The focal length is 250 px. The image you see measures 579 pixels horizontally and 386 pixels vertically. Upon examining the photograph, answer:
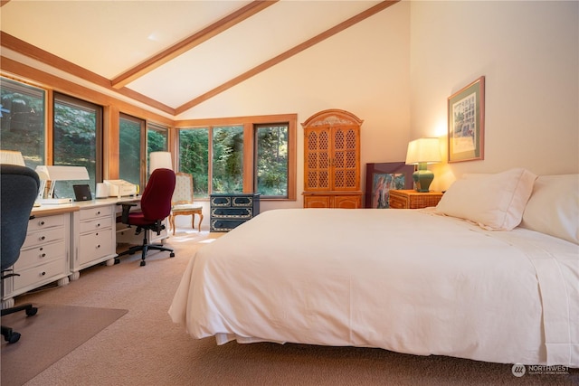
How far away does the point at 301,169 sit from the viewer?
4641 mm

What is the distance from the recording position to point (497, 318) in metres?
0.99

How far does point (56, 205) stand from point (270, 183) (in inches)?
124

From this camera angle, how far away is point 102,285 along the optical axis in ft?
7.63

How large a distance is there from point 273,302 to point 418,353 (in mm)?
655

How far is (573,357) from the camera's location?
0.97 metres

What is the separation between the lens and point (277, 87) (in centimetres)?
470

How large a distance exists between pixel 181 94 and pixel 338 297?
4793mm

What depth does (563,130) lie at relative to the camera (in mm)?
1580

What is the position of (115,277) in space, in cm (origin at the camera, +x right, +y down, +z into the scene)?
(-180, 87, 254)

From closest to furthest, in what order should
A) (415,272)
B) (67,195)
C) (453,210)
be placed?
(415,272) < (453,210) < (67,195)

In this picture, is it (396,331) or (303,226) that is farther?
(303,226)

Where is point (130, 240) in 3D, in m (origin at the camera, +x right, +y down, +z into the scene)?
(-2.36, 0.71, 3.65)

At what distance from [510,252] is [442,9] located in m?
3.36

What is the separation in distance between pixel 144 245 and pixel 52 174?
1176 mm

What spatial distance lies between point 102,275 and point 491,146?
4.00 metres

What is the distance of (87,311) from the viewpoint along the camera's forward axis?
6.07ft

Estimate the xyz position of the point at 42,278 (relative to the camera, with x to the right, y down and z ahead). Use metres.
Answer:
(-2.12, 0.73, 2.10)

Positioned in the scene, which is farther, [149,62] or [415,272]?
[149,62]

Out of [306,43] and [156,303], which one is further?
[306,43]

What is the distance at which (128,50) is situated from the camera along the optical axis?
3143 mm

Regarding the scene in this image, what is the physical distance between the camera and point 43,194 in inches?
96.0

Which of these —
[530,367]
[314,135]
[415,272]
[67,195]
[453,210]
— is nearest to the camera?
[415,272]
